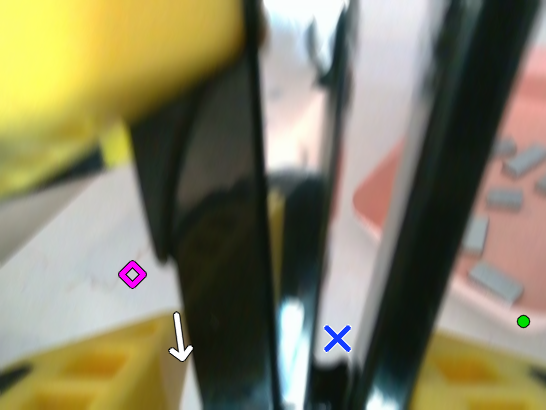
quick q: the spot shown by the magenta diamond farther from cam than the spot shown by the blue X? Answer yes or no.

yes

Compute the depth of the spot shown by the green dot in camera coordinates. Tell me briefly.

About 185 mm from the camera.

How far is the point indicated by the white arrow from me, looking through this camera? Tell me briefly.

90 mm.

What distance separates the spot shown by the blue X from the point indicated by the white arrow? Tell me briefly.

About 161 mm.

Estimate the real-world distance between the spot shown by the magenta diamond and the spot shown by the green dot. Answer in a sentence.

My estimate is 318 mm.

